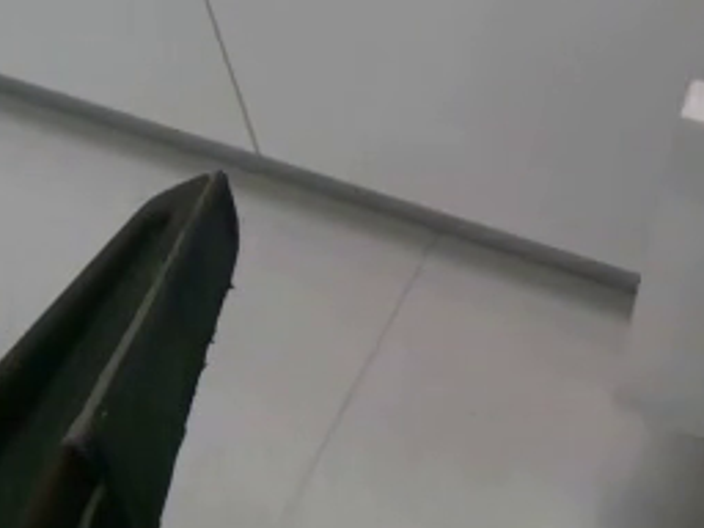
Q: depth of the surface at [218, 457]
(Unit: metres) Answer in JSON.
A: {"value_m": 0.770}
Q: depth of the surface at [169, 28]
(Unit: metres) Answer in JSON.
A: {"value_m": 0.743}
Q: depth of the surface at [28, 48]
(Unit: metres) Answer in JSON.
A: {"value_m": 0.872}
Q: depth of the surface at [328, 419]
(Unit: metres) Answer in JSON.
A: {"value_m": 0.775}
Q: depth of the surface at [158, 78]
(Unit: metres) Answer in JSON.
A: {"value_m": 0.807}
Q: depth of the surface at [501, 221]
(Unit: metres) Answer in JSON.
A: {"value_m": 0.718}
